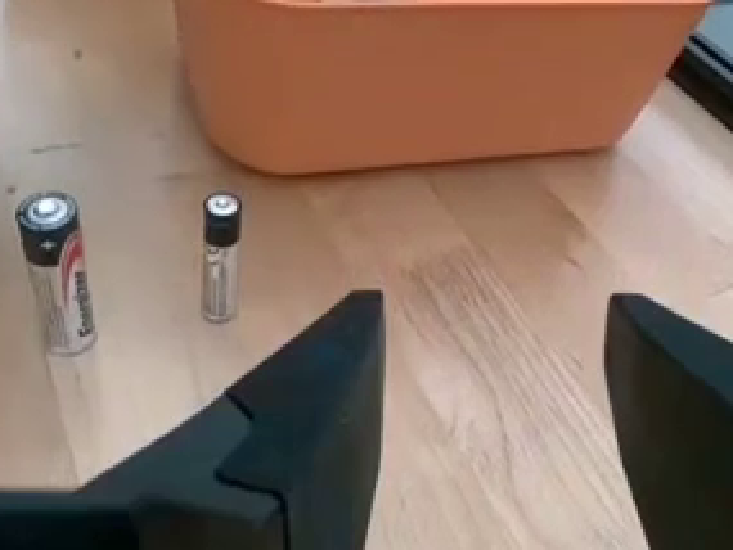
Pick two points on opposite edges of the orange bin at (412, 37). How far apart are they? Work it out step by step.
Physical span ~ 17.7 cm
Edge pixels: (178, 3), (690, 29)
Span in pixels = sqrt((690 - 178)**2 + (29 - 3)**2) = 513 px
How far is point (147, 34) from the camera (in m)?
0.359
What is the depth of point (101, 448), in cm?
21.0
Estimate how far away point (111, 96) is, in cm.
32.1
